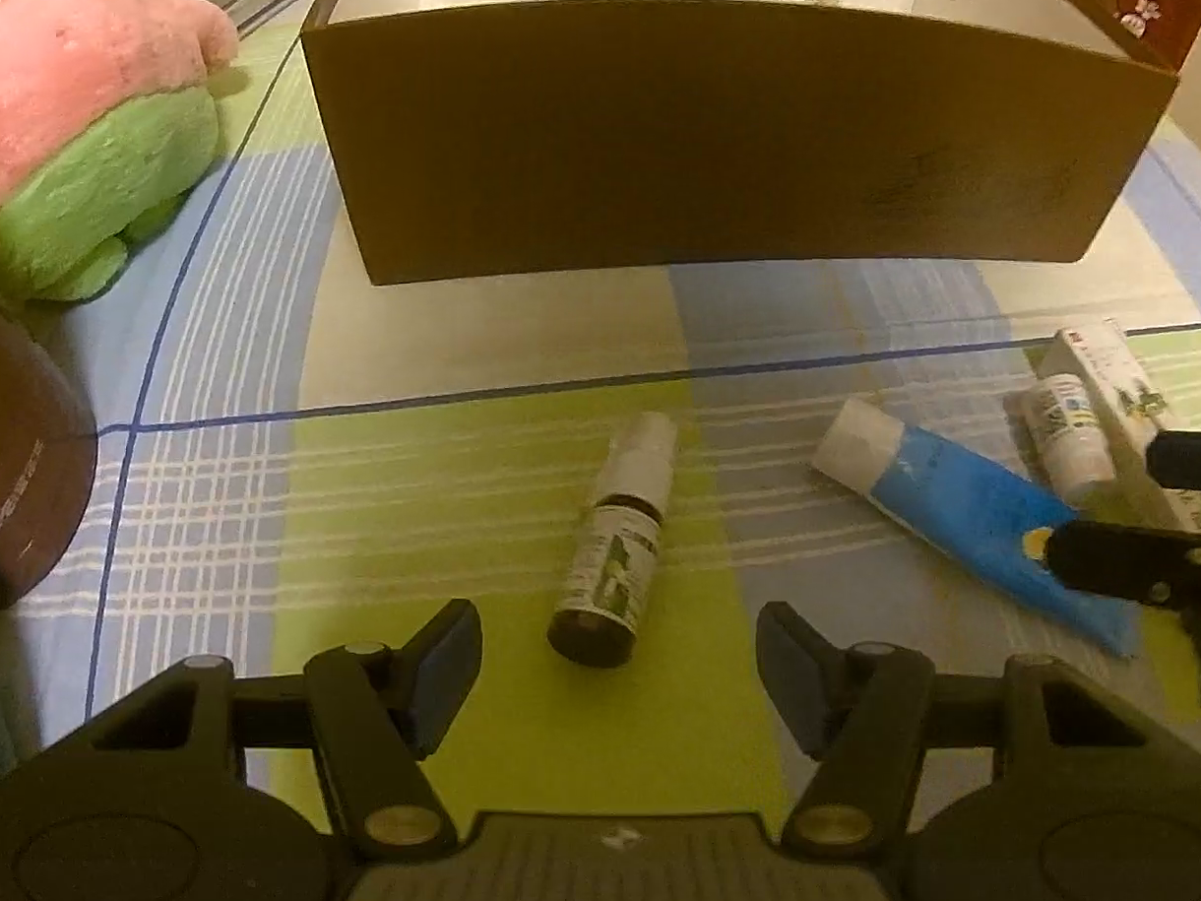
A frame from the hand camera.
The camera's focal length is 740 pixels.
Would swinging the camera left bring the blue tube closer to the middle of the image? -> No.
Suppose someone at the camera is told the blue tube is leftward of the spray bottle at (615, 547). Were they told the truth? -> No.
In this photo, which edge of the spray bottle at (615, 547) faces toward the small white bottle at (1063, 438): right or left? -> Right.
